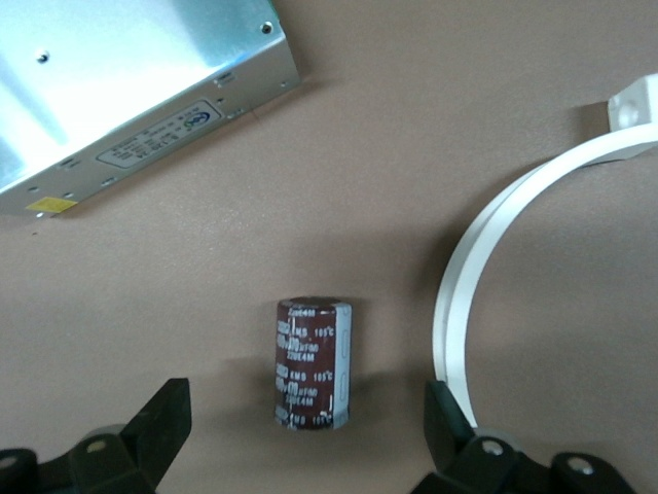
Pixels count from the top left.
<question>Pixel (417,364) and the dark brown electrolytic capacitor at (312,363): which one is nearer to the camera?</question>
<answer>the dark brown electrolytic capacitor at (312,363)</answer>
<question>Where along the depth axis is pixel (66,283), counting from the camera?</question>
<answer>approximately 17.9 cm</answer>
<question>How far into the scene is pixel (479,83), counting from the camera?</question>
<answer>approximately 16.7 cm</answer>
<question>Range to pixel (152,251)?</question>
<answer>approximately 17.7 cm</answer>
<question>Estimate the camera's range to pixel (540,450).</question>
<answer>approximately 16.9 cm</answer>
<question>How far does the camera sit from pixel (602,111)?</question>
<answer>approximately 16.5 cm</answer>
<question>From pixel (479,83), how far is the dark brown electrolytic capacitor at (312,363)?</question>
<answer>approximately 13.3 cm</answer>
<question>Work out how far pixel (36,346) is from the camera's viewpoint.</question>
<answer>approximately 18.0 cm</answer>
